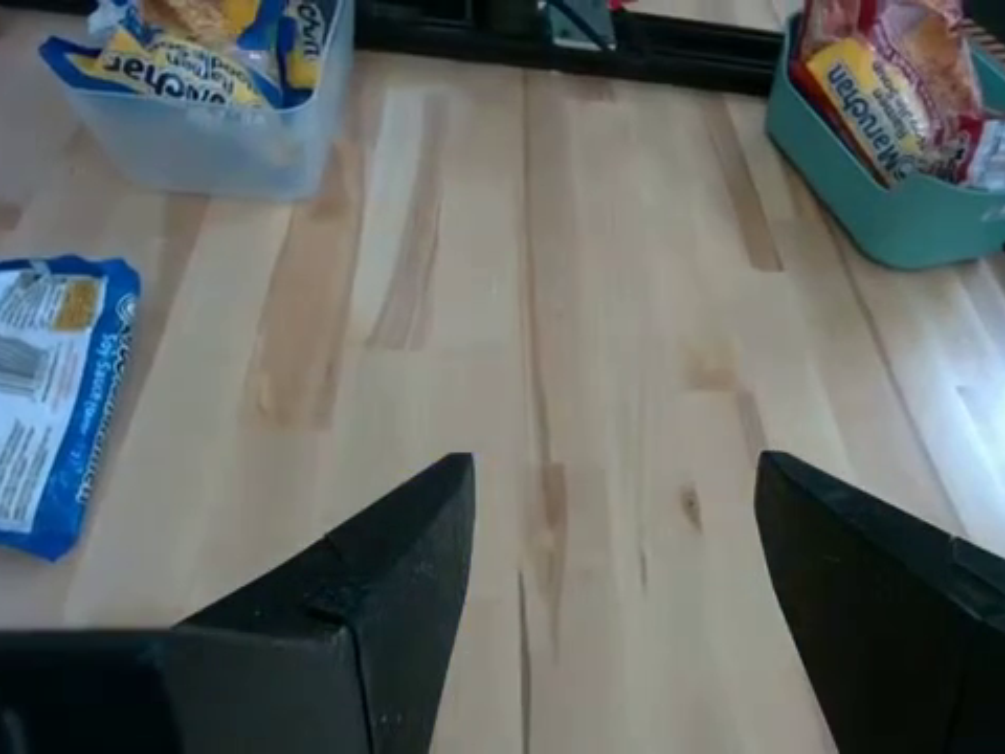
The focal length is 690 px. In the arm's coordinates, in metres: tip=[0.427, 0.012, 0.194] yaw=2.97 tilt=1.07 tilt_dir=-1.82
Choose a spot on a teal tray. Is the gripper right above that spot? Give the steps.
Teal tray: at (928, 210)
Spot straight below the gripper: (526, 751)
Gap right in the image ≈ 0.225 m
Gap up in the image ≈ 0.284 m
Image right, in the arm's axes = (cos(yaw), sin(yaw)) = (cos(2.97), sin(2.97)) = (-0.985, 0.171)
Image up, in the arm's axes = (-sin(yaw), cos(yaw)) = (-0.171, -0.985)
Move = gap right · image right + gap up · image up = 0.225 · (-0.985, 0.171) + 0.284 · (-0.171, -0.985) = (-0.270, -0.241) m
Goal = tip + move = (0.427, 0.012) + (-0.270, -0.241) = (0.157, -0.229) m
Length of the move = √((-0.270)² + (-0.241)²) = 0.362 m
Lined up (within 0.02 m)? 0.362 ≥ 0.02, so no
